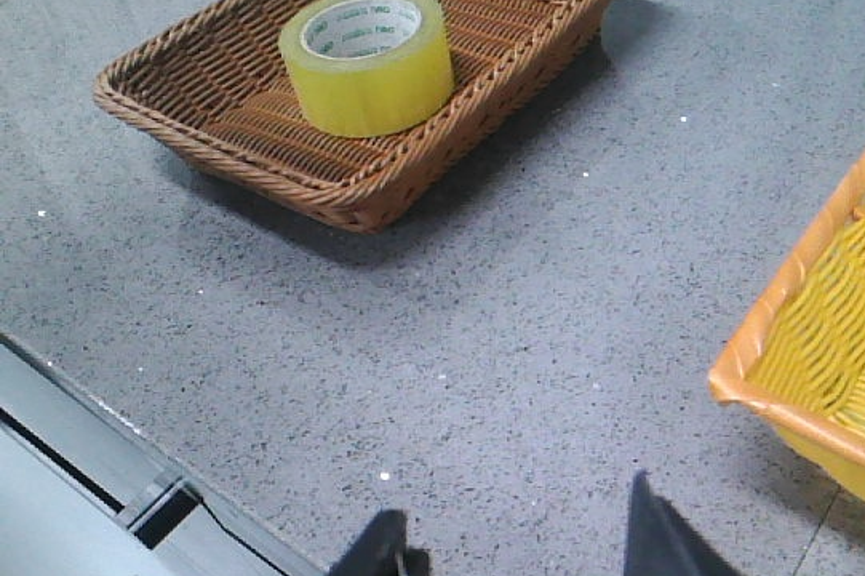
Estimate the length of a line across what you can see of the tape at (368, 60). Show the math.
Real size: about 10.3 cm
Edge pixels: (290, 76), (446, 48)
Apparent size = sqrt((446 - 290)^2 + (76 - 48)^2) = 158 px
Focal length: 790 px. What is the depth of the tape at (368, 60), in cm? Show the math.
Distance from the camera = focal length * real size / apparent size = 790 * 10.3 / 158 = 51.5 cm
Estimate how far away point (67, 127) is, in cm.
60.5
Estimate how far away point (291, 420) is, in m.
0.404
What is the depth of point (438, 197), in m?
0.507
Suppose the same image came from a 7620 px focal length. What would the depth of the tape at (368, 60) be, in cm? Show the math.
Distance from the camera = focal length * real size / apparent size = 7620 * 10.3 / 158 = 496.7 cm
